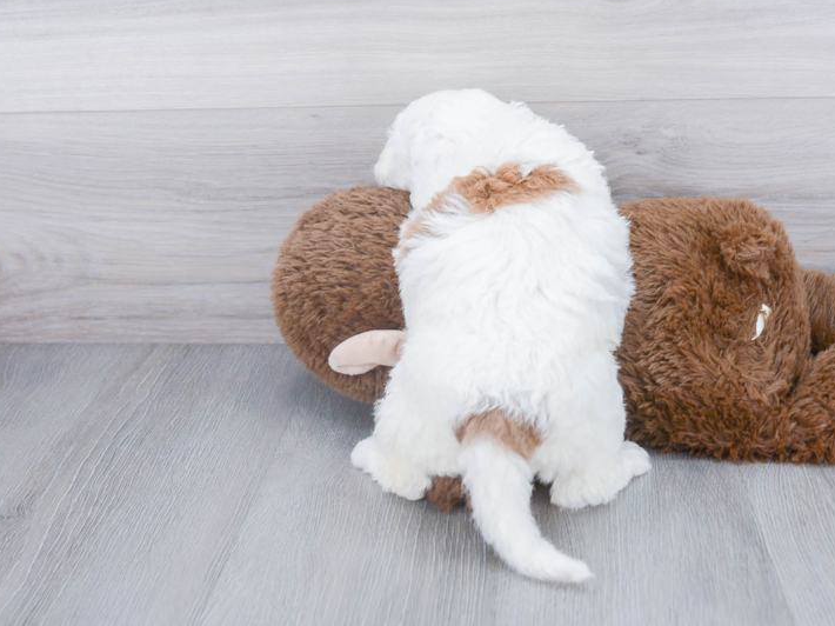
I want to know how far the white puppy at pixel (x=505, y=320) is from the camera.
618 mm
I want to know how far the point at (x=325, y=413) is from the camera.
792 mm
I want to know how far the point at (x=679, y=39) is from the camera.
785 mm
I want to know how far the point at (x=251, y=50) is from the camera.
799 mm
I want to know how far the point at (x=19, y=61) is from the camera.
815 mm
How far is the point at (x=251, y=50) to the white puppy at pixel (x=505, y=320)?
326 mm
Work out how far the point at (x=19, y=61) is from the point at (x=679, y=39).
503 mm
